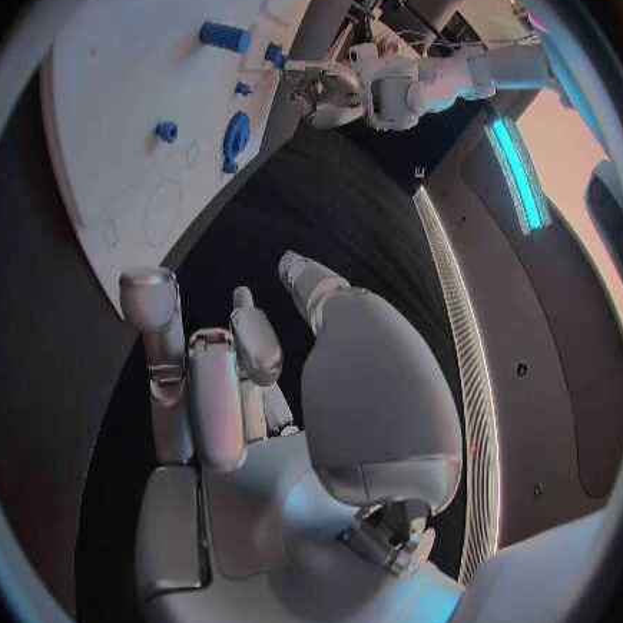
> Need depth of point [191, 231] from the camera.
10.3 inches.
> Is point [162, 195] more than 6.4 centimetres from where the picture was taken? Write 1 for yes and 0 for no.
1
